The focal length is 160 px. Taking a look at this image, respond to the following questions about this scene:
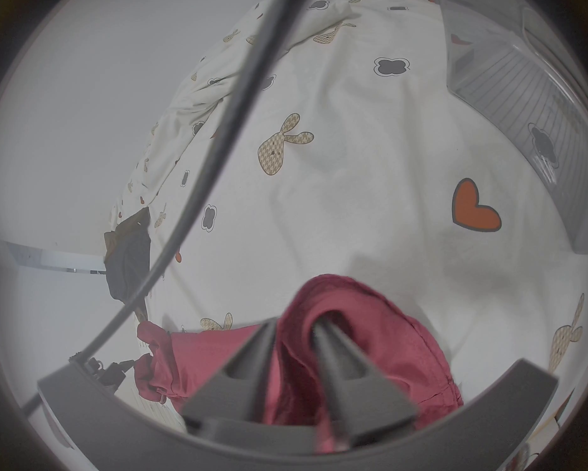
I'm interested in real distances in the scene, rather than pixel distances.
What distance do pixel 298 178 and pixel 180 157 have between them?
1.523 ft

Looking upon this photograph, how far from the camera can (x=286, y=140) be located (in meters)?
0.179

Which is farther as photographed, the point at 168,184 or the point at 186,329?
the point at 168,184

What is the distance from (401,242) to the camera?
10.7 cm

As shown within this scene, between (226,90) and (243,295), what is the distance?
422 millimetres

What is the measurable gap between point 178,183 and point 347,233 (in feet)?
1.469

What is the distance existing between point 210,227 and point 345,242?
0.210 meters

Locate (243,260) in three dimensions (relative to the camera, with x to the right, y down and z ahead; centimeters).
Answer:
(-6.2, 3.1, 19.3)

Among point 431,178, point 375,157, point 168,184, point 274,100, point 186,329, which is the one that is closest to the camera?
point 431,178

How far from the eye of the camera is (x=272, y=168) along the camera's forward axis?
186 mm

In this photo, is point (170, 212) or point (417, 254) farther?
point (170, 212)

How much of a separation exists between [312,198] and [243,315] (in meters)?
0.159

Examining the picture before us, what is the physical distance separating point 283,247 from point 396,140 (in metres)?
0.145

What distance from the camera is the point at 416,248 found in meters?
0.100

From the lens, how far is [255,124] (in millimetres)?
220

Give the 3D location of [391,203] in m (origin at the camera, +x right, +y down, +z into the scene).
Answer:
(0.075, -0.025, 0.114)

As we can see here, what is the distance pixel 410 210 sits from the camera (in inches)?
4.13

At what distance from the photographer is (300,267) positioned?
15.1cm

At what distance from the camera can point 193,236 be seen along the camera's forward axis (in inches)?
10.84

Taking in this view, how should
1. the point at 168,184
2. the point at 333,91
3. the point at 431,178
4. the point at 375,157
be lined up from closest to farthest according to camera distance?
the point at 431,178 → the point at 375,157 → the point at 333,91 → the point at 168,184

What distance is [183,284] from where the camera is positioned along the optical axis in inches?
11.00

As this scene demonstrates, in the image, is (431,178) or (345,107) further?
(345,107)

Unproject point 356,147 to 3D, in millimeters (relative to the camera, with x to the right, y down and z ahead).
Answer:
(57, -81, 133)
